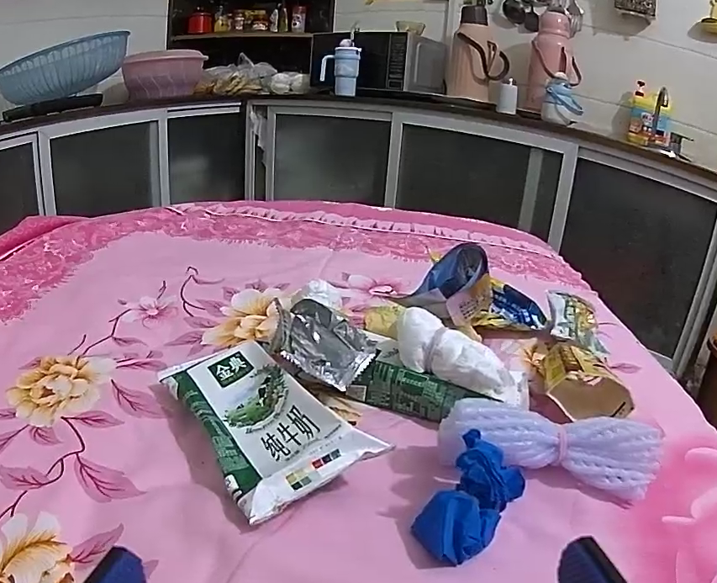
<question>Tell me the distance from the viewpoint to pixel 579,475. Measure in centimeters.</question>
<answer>It's roughly 28.8 centimeters from the lens.</answer>
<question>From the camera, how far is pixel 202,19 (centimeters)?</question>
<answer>About 217.7 centimeters from the camera.</answer>
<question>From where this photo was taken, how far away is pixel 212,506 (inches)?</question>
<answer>Maybe 10.0 inches.</answer>
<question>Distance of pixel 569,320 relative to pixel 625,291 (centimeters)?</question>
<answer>Somewhere around 106.2 centimeters.</answer>
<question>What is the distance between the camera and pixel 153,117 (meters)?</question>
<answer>About 1.665 meters.</answer>
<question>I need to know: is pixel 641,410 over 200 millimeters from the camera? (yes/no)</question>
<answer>Yes.</answer>
